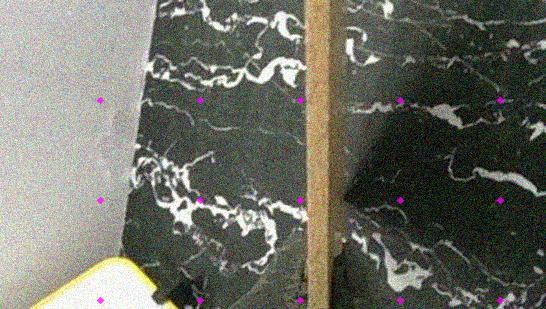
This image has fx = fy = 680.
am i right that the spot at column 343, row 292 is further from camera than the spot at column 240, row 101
Nope

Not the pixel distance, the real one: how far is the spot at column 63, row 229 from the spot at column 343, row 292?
63.6cm

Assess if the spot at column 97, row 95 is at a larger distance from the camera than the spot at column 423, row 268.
Yep

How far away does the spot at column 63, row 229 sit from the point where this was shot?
70.3cm

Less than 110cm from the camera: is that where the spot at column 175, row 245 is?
Yep

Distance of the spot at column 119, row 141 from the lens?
73.0cm

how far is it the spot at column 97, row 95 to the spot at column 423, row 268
38.1cm

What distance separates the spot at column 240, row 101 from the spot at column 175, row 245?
16.3cm

